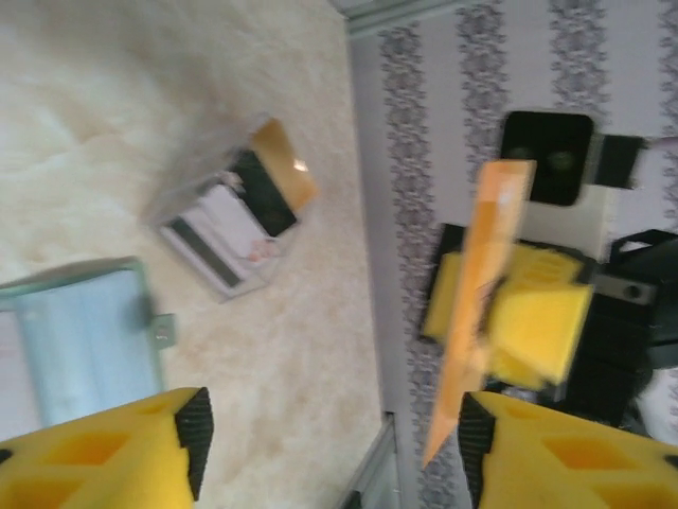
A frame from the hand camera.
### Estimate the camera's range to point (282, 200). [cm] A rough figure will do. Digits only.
36

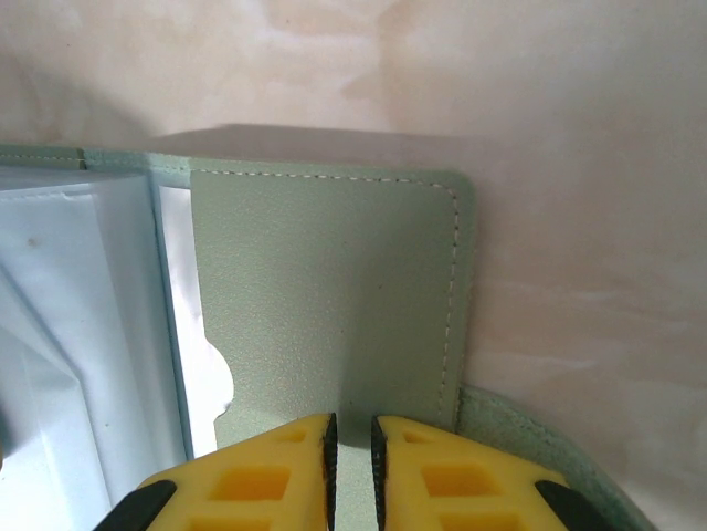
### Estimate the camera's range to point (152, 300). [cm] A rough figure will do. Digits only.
11

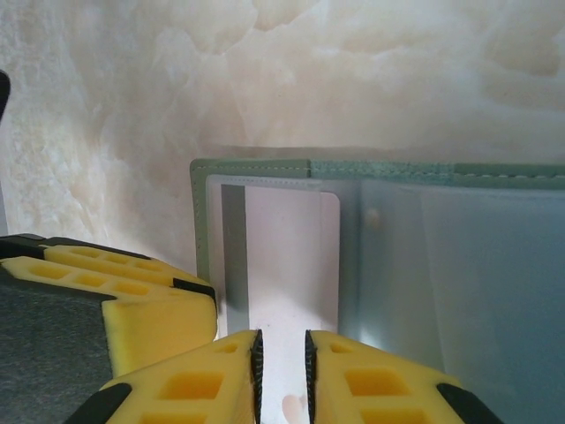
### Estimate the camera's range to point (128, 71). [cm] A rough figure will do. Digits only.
18

